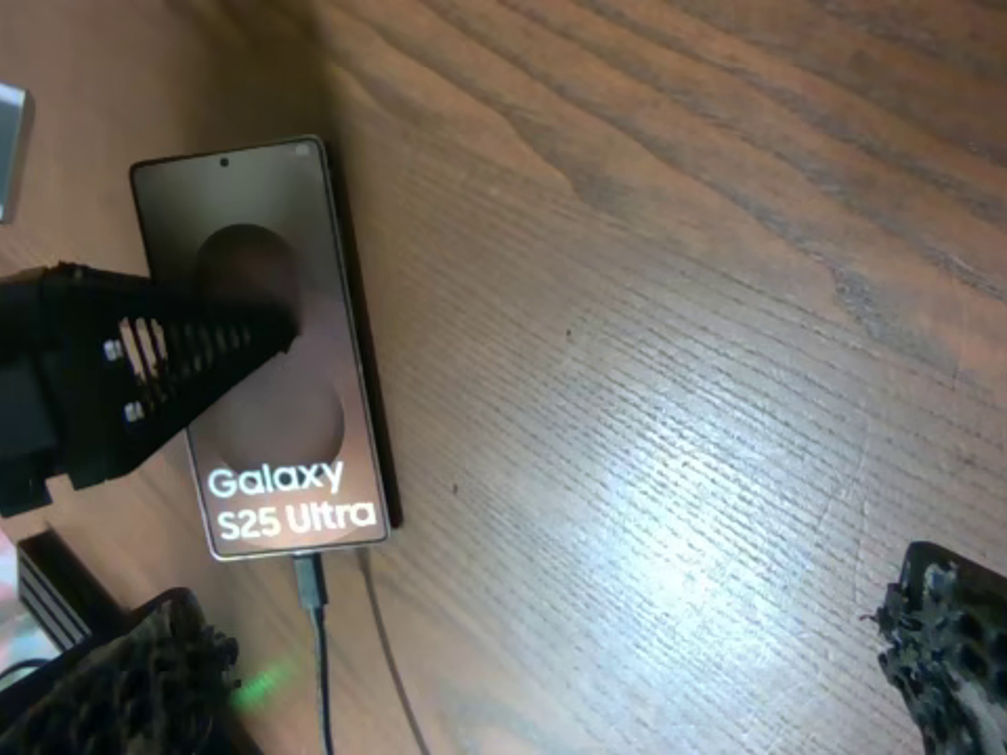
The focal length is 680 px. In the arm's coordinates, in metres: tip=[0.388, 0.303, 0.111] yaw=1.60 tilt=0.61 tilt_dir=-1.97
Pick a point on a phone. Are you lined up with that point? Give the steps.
Phone: at (236, 210)
Spot straight below the gripper: (752, 434)
Gap right in the image ≈ -0.185 m
Gap up in the image ≈ 0.063 m
Image right, in the arm's axes = (cos(yaw), sin(yaw)) = (cos(1.60), sin(1.60)) = (-0.029, 1.000)
Image up, in the arm's axes = (-sin(yaw), cos(yaw)) = (-1.000, -0.029)
Move = gap right × image right + gap up × image up = -0.185 × (-0.029, 1.000) + 0.063 × (-1.000, -0.029) = (-0.058, -0.187) m
New position = tip + move = (0.388, 0.303) + (-0.058, -0.187) = (0.330, 0.116) m
Length of the move = √((-0.058)² + (-0.187)²) = 0.196 m
Lined up (within 0.02 m)? 0.196 ≥ 0.02, so no
